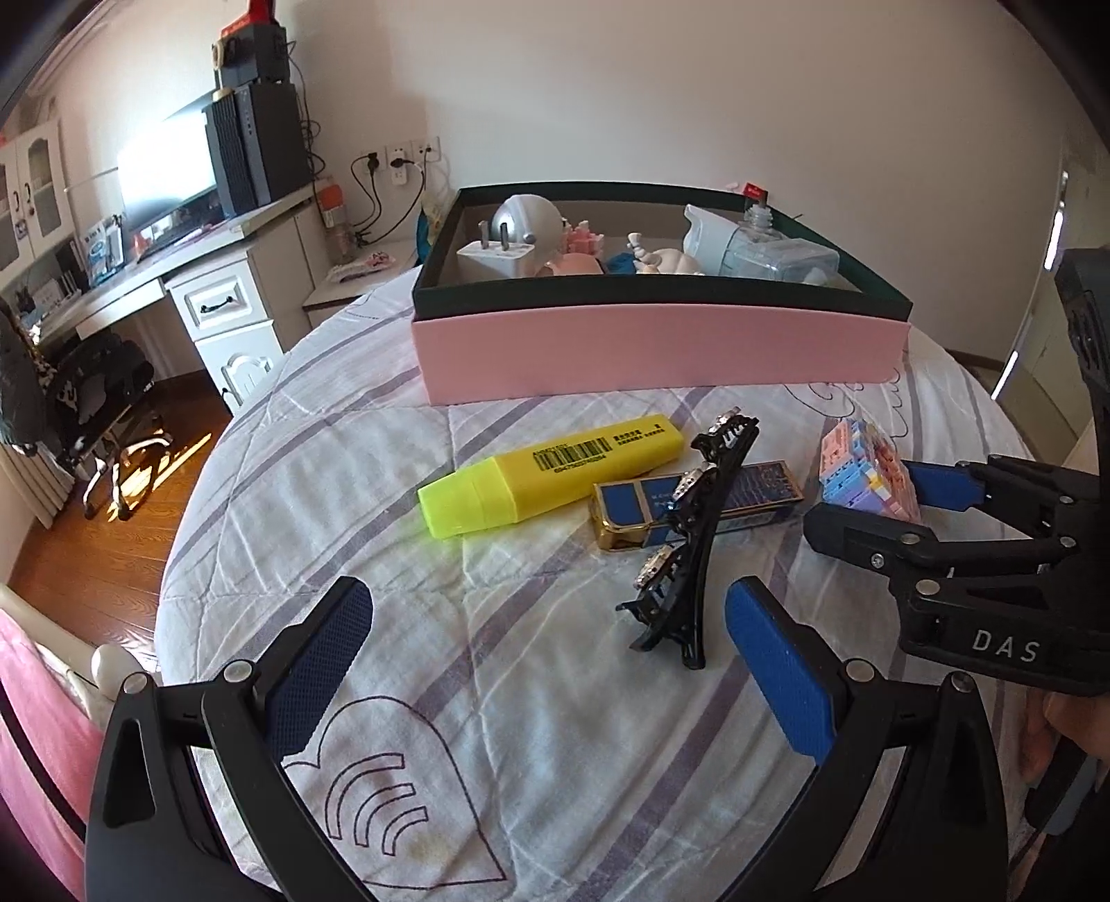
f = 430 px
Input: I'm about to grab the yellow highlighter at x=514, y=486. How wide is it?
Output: About 2.4 centimetres.
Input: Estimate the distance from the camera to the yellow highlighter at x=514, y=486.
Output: About 14.4 centimetres.
